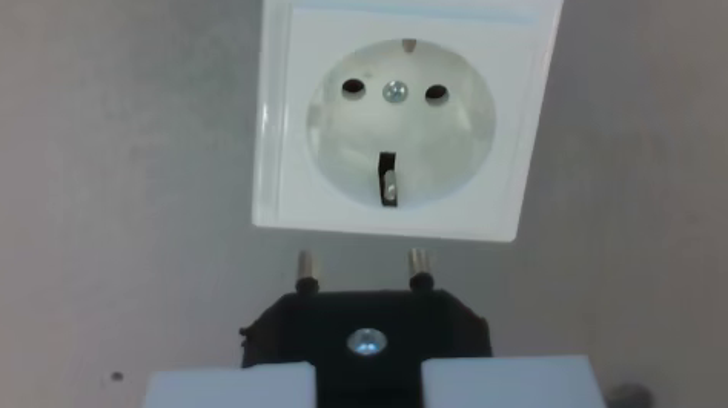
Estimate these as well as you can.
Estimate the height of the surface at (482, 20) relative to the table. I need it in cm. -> Its height is 5.1 cm.
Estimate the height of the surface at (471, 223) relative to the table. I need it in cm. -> It's 5.0 cm up.
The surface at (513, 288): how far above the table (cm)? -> It's 0.0 cm up.
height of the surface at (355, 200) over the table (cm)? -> Its height is 5.1 cm.
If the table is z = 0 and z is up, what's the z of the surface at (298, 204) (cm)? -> Its height is 5.1 cm.
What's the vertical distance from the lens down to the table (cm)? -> It's 22.6 cm up.
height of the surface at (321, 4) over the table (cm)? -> Its height is 5.1 cm.
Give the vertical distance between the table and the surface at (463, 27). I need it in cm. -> Its height is 5.2 cm.
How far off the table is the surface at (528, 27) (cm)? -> Its height is 5.1 cm.
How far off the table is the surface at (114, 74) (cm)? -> Its height is 0.0 cm.
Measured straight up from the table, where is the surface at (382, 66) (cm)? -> Its height is 3.5 cm.
